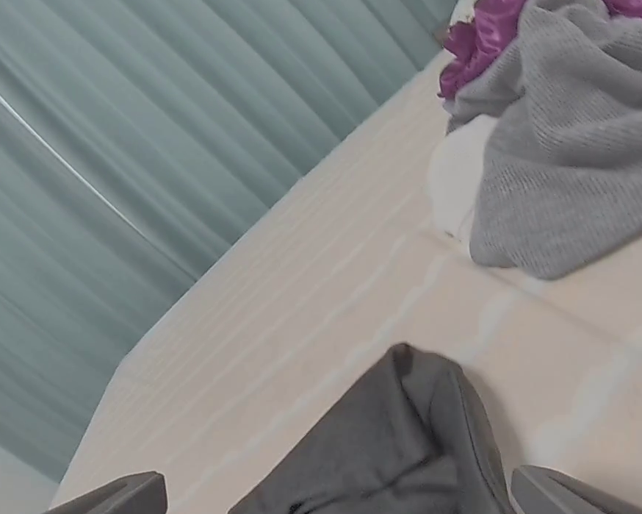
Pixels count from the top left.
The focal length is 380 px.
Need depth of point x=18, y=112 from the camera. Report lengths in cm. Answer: ~117.8 cm
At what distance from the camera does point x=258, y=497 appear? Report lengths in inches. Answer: ~7.9 in
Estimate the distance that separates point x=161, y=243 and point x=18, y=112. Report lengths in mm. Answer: ~772 mm
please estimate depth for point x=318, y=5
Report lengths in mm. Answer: ~1231 mm
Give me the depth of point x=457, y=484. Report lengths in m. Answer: ~0.137 m
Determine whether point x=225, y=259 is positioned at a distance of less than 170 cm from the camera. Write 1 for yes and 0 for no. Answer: 1
